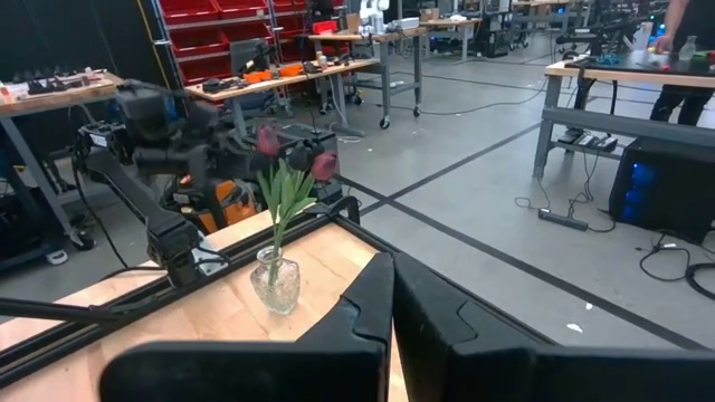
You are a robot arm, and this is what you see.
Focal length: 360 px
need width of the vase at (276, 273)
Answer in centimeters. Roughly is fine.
9 cm
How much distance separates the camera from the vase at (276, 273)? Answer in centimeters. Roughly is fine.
64 cm
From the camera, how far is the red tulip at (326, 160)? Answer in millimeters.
527 mm
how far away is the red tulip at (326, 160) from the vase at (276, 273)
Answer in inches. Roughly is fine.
10 in
